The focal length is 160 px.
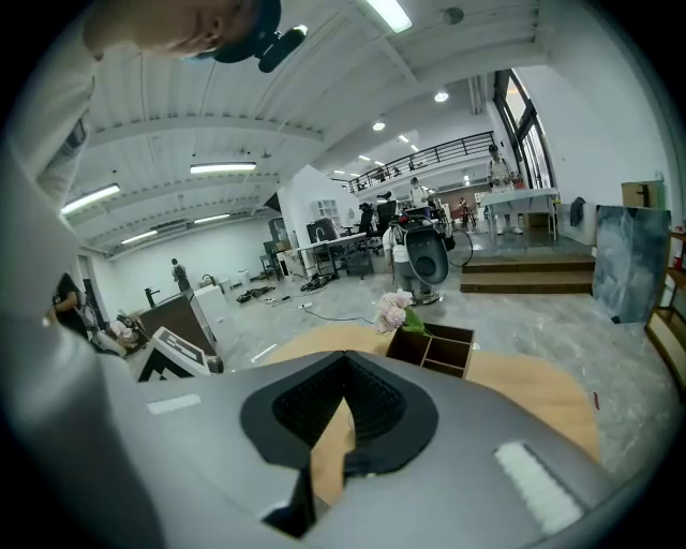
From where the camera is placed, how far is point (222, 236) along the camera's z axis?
4.394 m

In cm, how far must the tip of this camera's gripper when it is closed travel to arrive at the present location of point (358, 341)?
49.2

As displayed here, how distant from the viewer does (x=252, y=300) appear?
304.1 cm

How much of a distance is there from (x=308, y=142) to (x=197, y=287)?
5.088 meters

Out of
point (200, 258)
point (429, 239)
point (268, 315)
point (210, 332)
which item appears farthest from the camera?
point (200, 258)

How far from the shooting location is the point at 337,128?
2.193 m

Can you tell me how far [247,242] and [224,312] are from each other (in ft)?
10.511

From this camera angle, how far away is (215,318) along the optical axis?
2227 millimetres

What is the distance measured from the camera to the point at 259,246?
5.012 metres

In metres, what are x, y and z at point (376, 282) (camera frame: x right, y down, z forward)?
(0.474, 0.149, 2.418)

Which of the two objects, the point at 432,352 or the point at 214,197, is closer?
the point at 432,352

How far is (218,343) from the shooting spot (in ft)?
5.230

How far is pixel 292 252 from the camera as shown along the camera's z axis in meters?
3.868

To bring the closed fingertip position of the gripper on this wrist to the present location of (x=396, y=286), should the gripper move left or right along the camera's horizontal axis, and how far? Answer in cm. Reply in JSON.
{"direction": "right", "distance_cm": 67.8}

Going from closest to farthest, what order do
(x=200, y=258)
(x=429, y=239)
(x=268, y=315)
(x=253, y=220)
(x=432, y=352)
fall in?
(x=432, y=352)
(x=429, y=239)
(x=268, y=315)
(x=200, y=258)
(x=253, y=220)

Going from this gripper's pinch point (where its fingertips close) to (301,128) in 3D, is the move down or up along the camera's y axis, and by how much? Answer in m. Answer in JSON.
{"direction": "up", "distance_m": 2.428}

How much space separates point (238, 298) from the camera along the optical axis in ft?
10.277

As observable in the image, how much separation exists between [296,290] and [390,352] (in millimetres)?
2868

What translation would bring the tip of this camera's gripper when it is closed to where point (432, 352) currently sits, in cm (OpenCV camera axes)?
(21.8, 14.0, 23.6)

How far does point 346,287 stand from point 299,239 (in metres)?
2.126

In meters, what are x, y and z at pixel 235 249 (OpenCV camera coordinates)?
(-3.569, -0.759, 4.616)

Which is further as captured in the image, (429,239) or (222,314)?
(222,314)

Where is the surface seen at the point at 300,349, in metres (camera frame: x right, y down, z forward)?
(-0.180, 0.307, 0.602)

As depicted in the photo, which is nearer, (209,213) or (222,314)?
(222,314)

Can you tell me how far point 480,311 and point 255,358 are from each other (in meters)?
1.977

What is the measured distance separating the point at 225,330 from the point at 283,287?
5.217 feet

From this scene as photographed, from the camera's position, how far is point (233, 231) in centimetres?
457.3
